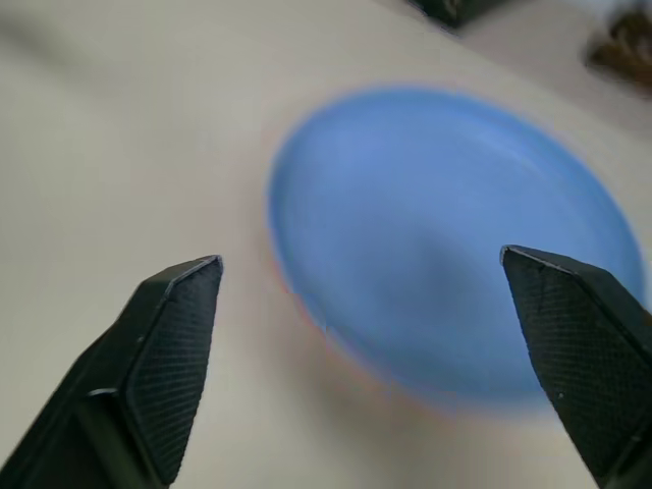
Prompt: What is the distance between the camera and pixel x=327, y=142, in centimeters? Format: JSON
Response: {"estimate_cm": 24.4}

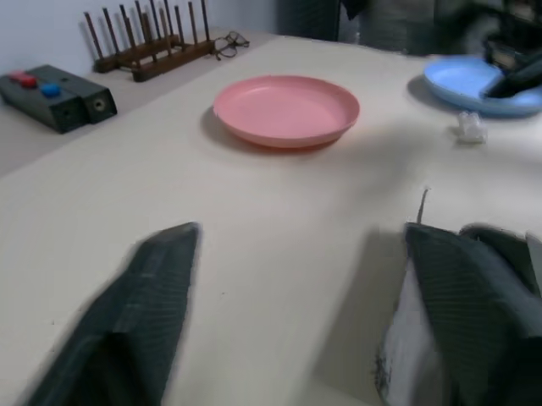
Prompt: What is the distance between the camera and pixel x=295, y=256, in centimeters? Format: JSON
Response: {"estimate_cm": 27.0}

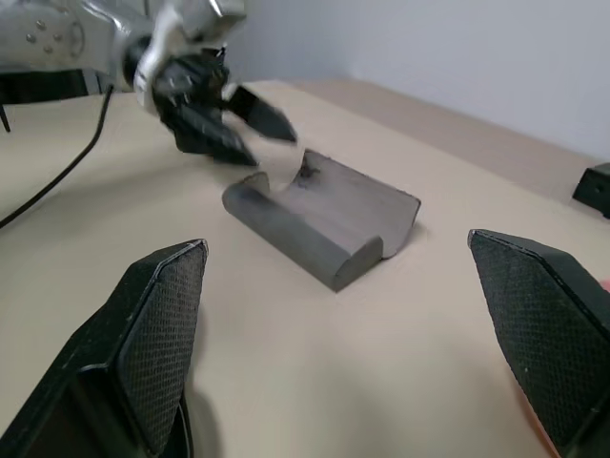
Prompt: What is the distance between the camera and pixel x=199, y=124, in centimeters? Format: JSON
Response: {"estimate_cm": 30.9}

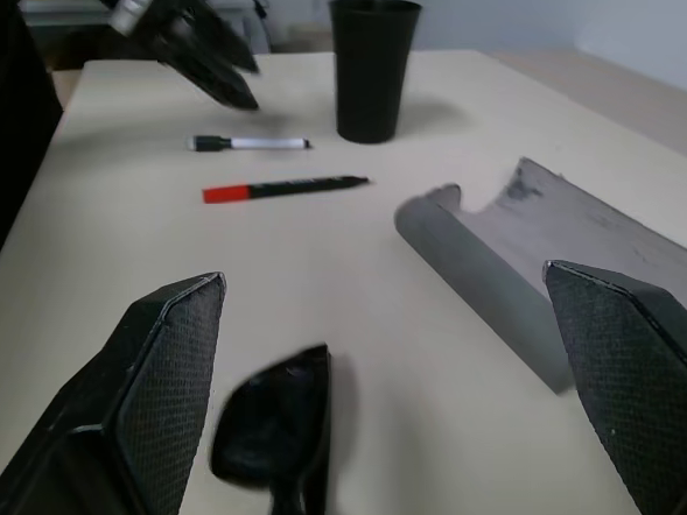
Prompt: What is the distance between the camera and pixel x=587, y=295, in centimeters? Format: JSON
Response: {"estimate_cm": 8.4}

